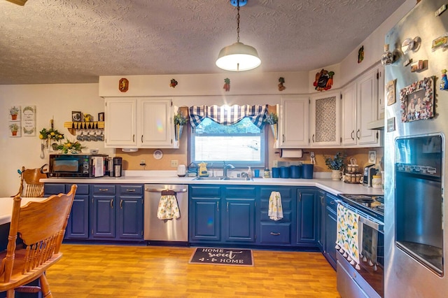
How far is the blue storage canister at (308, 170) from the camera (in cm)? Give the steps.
Opposite edges: (307, 163), (307, 179)
True span: about 22.3 cm
Span in pixels = 179 - 163 = 16 px
Focal length: about 230 px
Distance = focal length * true span / span in pixels = 230 * 22.3 / 16 = 320.6 cm
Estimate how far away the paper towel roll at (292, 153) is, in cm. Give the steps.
Opposite edges: (280, 153), (302, 153)
True span: about 33.2 cm
Span in pixels = 302 - 280 = 22 px
Distance = focal length * true span / span in pixels = 230 * 33.2 / 22 = 347.1 cm
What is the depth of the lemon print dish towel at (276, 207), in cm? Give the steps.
Opposite edges: (275, 191), (275, 220)
True span: about 37.5 cm
Span in pixels = 220 - 191 = 29 px
Distance = focal length * true span / span in pixels = 230 * 37.5 / 29 = 297.4 cm
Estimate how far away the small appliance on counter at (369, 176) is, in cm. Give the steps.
Opposite edges: (373, 164), (364, 184)
True span: about 25.5 cm
Span in pixels = sqrt((373 - 364)^2 + (184 - 164)^2) = 22 px
Distance = focal length * true span / span in pixels = 230 * 25.5 / 22 = 266.6 cm
